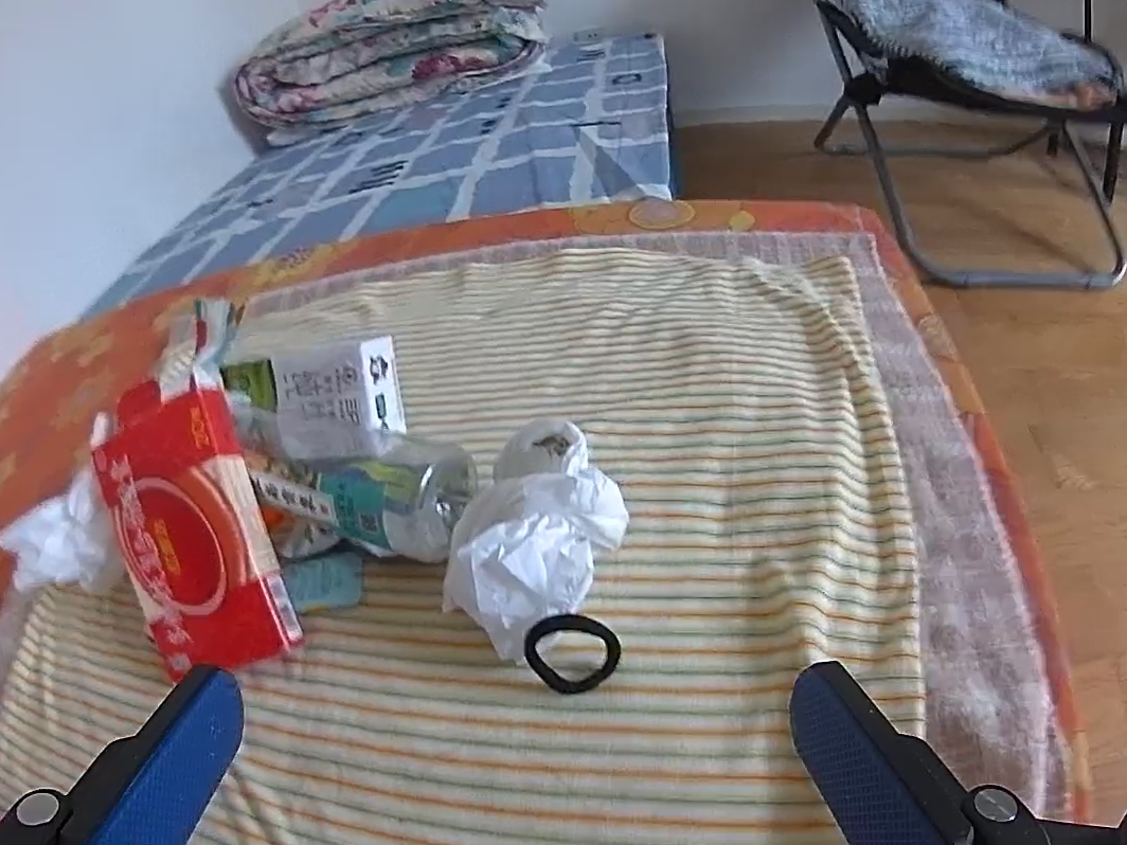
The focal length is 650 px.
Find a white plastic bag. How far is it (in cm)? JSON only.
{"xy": [521, 561], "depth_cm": 24.4}
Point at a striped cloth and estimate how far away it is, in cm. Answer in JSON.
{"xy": [433, 820], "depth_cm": 23.6}
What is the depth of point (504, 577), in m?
0.25
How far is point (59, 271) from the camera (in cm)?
90.5
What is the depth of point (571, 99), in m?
1.00
